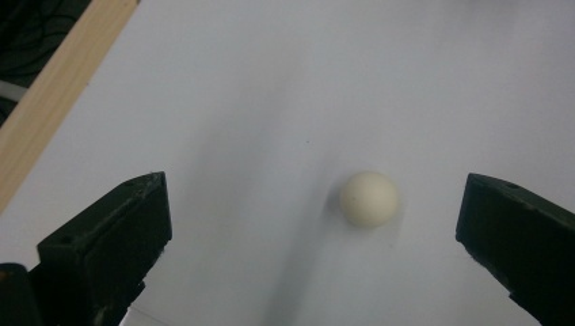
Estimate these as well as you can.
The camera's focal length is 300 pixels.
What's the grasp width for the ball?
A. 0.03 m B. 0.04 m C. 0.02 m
B
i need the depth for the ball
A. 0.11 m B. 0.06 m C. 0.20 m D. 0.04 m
C
